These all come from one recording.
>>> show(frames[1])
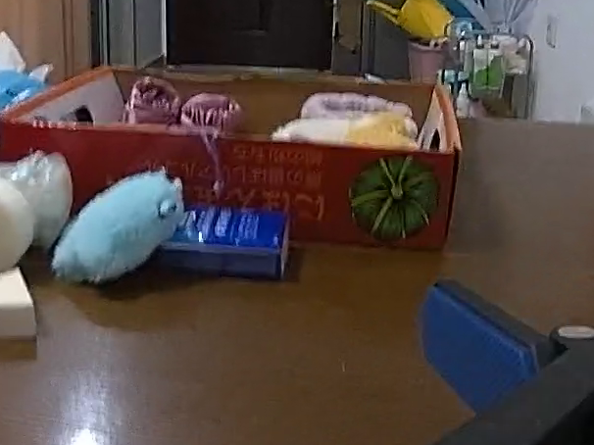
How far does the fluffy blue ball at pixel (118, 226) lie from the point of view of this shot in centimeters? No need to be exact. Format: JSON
{"value_cm": 40}
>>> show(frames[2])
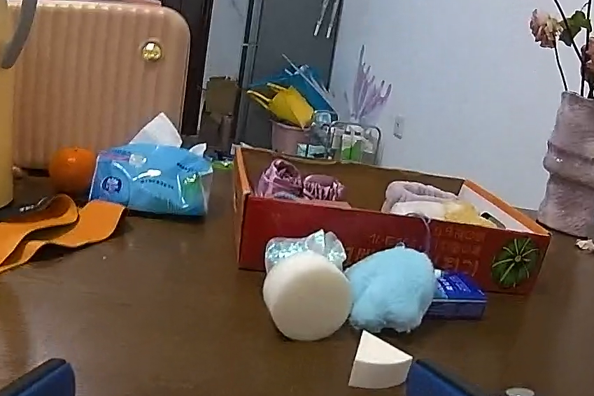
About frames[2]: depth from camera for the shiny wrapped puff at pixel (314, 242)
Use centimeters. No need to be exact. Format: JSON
{"value_cm": 40}
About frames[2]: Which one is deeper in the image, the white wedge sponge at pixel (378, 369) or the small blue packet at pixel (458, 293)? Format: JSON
{"value": "small blue packet"}
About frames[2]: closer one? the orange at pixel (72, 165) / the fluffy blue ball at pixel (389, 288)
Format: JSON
{"value": "fluffy blue ball"}
